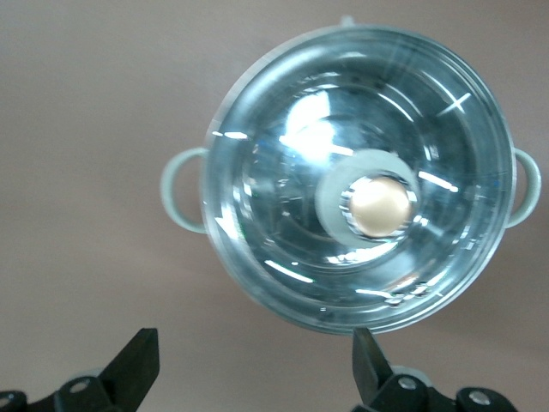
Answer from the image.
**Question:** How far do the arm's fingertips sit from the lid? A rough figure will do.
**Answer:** 11 centimetres

